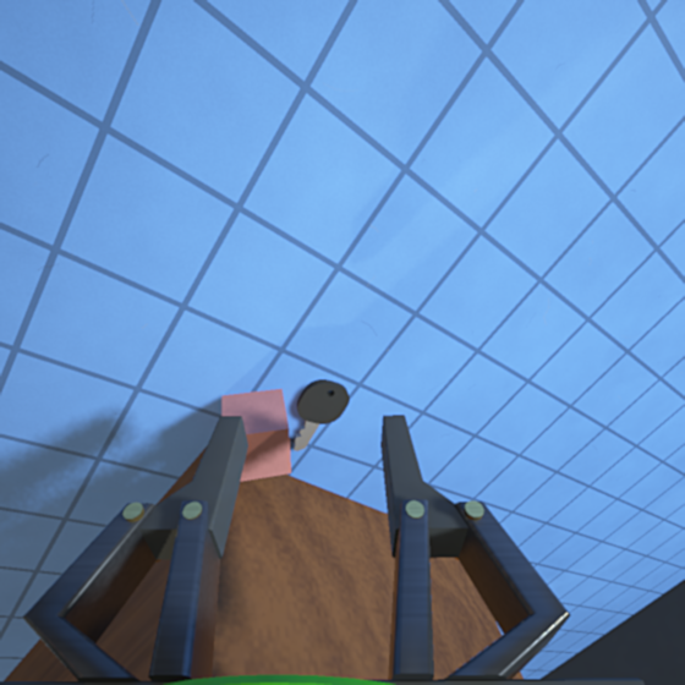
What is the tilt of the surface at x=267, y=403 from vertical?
0°

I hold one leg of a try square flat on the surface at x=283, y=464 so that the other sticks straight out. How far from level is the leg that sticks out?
90°

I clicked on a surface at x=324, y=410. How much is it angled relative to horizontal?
0°

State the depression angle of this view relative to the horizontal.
56°

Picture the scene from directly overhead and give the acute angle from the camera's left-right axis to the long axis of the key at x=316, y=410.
61°

